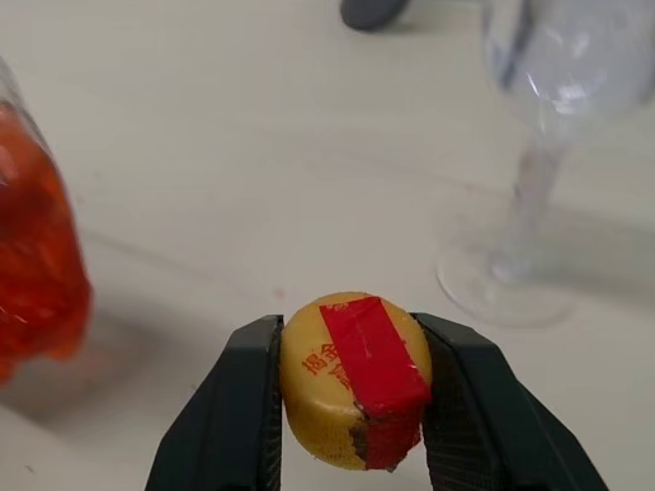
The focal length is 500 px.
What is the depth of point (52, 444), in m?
0.20
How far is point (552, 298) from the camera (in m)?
0.24
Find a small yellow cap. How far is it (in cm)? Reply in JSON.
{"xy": [348, 397], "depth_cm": 7.6}
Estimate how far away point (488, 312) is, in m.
0.24
